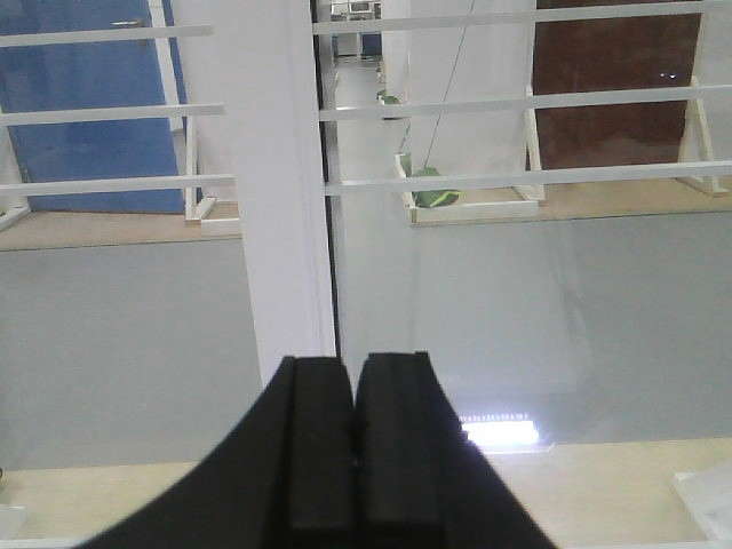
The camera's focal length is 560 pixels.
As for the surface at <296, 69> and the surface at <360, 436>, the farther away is the surface at <296, 69>.
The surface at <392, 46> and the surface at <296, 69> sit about 81 mm from each other.
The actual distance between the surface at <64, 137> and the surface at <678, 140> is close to 560 mm.
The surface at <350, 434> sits 88 mm from the camera.
